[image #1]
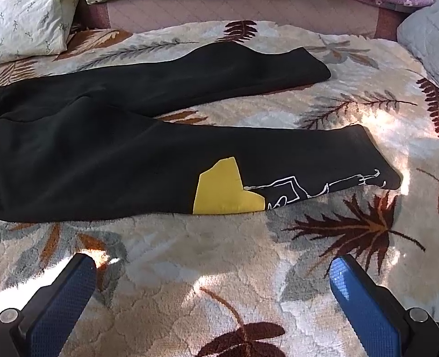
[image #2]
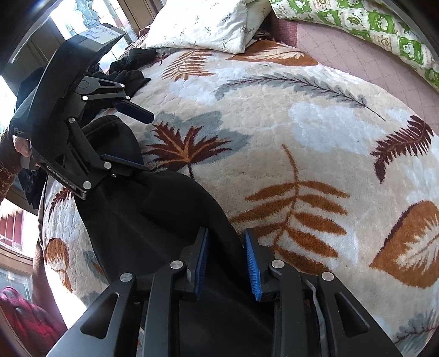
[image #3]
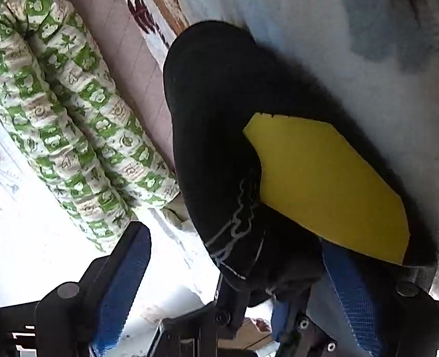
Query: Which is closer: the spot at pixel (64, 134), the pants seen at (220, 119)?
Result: The pants seen at (220, 119).
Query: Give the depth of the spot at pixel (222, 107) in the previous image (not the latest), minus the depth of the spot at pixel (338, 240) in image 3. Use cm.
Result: 11.8 centimeters.
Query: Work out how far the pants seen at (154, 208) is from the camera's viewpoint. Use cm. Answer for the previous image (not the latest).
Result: ~13.2 centimeters.
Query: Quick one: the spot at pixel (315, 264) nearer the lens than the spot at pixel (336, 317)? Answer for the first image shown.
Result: No.
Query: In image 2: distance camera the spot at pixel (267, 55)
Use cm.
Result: ~24.5 centimeters.
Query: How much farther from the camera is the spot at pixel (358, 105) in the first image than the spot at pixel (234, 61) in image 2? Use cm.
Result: 8.1 centimeters.
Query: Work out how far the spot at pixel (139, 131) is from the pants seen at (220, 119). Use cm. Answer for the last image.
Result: ~44.6 centimeters.
